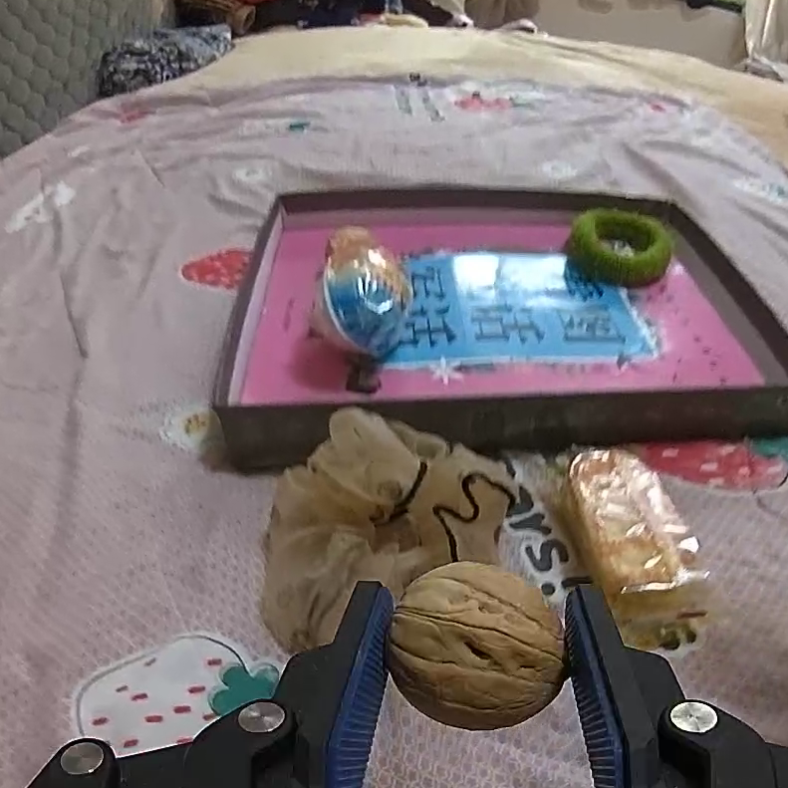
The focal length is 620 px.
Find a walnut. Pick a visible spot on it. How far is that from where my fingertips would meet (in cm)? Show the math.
Where the fingertips would meet: pixel (483, 601), depth ≈ 13.1 cm
Walnut: pixel (474, 637), depth ≈ 10.5 cm
Ahead = object depth − fingertip depth = 10.5 − 13.1 = -2.6 cm
Right of the fingertips ≈ -0.2 cm
Down from the fingertips ≈ 0.0 cm
Total distance = √(ahead² + right² + down²) = √((-2.6)² + (-0.2)² + 0.0²) = 2.6 cm
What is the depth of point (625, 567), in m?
0.206
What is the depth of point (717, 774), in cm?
6.3
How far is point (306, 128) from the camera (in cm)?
57.1
